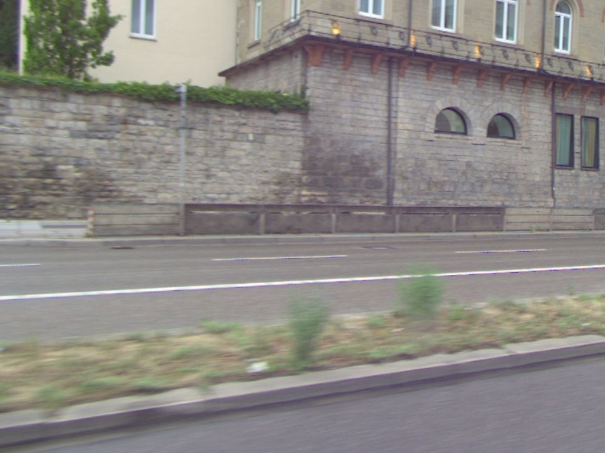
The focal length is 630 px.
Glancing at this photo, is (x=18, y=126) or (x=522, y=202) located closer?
(x=18, y=126)

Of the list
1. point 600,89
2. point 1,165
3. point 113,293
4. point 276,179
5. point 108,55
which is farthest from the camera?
point 600,89

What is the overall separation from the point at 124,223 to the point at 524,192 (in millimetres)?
16703

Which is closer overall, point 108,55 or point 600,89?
point 108,55

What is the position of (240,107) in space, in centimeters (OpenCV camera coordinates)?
(-198, -379, 2102)

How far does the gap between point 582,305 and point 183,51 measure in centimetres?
2631

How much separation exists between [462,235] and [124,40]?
18317 mm

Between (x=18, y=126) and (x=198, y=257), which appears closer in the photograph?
(x=198, y=257)

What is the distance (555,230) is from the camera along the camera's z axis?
20.9m

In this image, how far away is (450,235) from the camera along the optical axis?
60.2 ft

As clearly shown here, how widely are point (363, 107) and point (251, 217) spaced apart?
7562 mm

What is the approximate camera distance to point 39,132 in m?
18.7

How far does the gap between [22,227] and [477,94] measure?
16750 mm

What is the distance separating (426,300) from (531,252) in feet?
28.3

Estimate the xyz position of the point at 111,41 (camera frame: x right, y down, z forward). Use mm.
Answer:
(-8372, -7915, 28887)

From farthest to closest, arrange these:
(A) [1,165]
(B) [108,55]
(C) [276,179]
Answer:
(B) [108,55] → (C) [276,179] → (A) [1,165]

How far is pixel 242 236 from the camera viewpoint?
1653cm

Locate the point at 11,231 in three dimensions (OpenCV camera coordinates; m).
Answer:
(-6.50, 0.08, 15.18)

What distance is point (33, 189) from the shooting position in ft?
61.4

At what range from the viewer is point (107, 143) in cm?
1942

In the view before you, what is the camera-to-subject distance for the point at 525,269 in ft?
36.8

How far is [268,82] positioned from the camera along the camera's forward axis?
2450 cm

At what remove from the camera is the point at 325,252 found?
43.6ft
